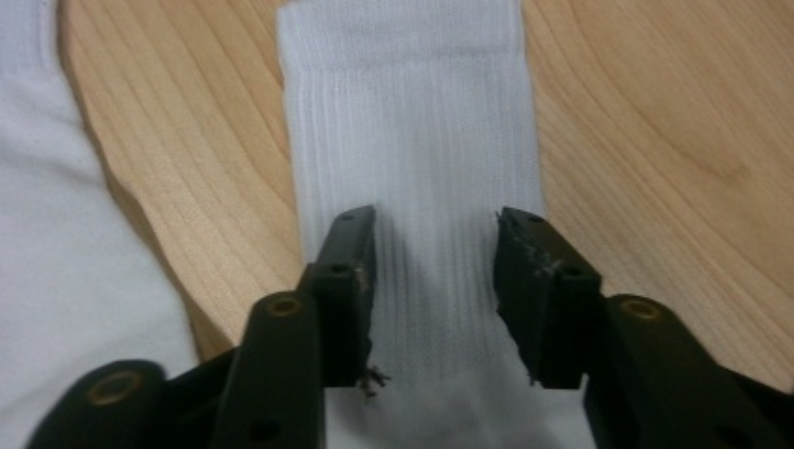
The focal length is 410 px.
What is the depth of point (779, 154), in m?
0.119
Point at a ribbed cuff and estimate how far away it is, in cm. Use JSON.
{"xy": [356, 34], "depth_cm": 12.0}
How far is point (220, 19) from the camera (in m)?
0.124
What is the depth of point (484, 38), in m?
0.122
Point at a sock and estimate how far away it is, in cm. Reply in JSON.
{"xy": [409, 92], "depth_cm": 11.9}
